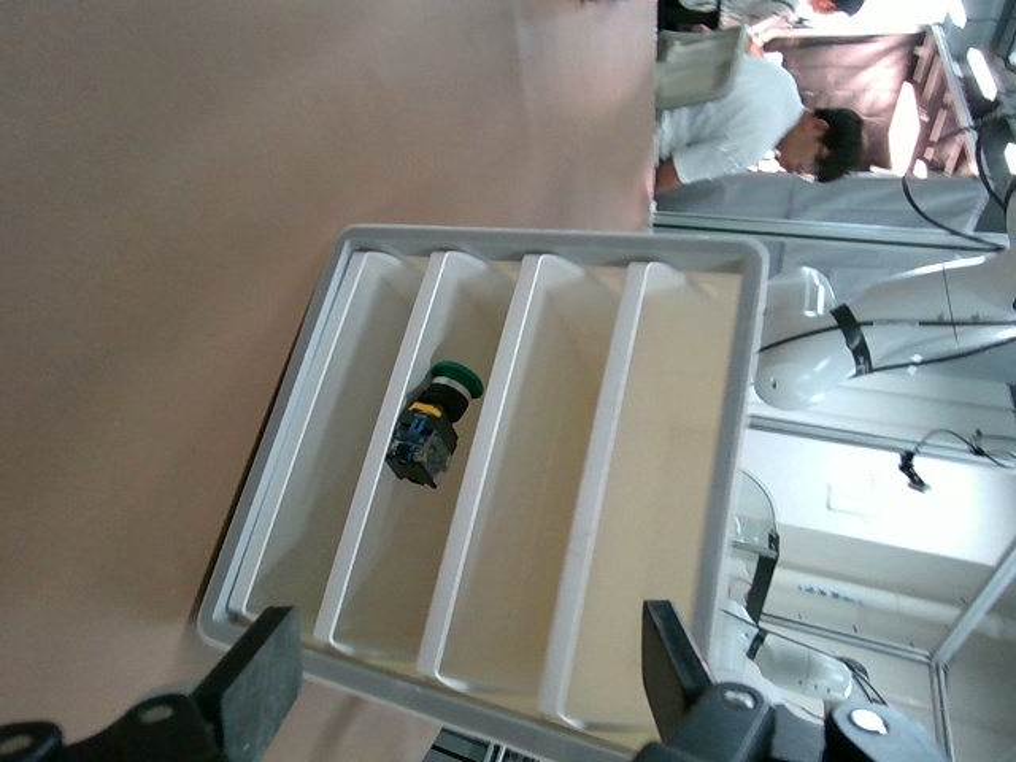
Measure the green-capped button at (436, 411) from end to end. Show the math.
True size ≈ 8.3 cm
Opposite edges: (405, 480), (459, 364)
Size in the image = √((459 - 405)² + (480 - 364)²) = 128 px
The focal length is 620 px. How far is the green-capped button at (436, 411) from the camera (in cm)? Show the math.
Distance = focal length × true size / size in the image = 620 × 8.3 / 128 = 40.2 cm
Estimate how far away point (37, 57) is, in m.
0.250
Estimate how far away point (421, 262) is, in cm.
44.1
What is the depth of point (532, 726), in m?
0.292
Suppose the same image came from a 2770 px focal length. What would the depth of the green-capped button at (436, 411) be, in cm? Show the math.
Distance = focal length × true size / size in the image = 2770 × 8.3 / 128 = 179.6 cm
